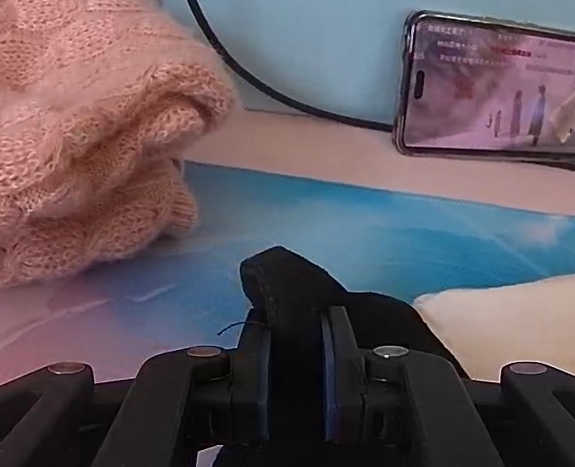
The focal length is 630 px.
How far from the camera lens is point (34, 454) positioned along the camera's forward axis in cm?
7.1

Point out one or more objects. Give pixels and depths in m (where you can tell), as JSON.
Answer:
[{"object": "phone", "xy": [519, 95], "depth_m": 0.330}, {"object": "garment", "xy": [290, 281]}, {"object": "printed mat", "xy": [468, 239], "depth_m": 0.271}]

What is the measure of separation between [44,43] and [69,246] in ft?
0.244

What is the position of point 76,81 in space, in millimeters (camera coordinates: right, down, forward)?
(-66, -46, 185)

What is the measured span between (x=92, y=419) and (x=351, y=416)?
1.58 inches

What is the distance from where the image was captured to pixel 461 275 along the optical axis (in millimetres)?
249

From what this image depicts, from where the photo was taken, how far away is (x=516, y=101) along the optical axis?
13.01 inches

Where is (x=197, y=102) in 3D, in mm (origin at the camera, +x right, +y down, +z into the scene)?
(-29, -41, 195)

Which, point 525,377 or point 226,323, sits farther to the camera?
point 226,323

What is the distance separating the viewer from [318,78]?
32.4 centimetres

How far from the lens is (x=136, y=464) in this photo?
0.071 m

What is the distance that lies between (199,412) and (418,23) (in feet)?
0.852

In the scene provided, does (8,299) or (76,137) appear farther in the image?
(8,299)

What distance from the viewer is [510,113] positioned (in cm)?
33.3

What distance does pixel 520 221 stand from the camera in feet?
0.955

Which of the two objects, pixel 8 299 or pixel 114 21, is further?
pixel 114 21

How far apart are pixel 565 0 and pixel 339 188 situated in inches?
6.88

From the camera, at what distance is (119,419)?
0.267 feet
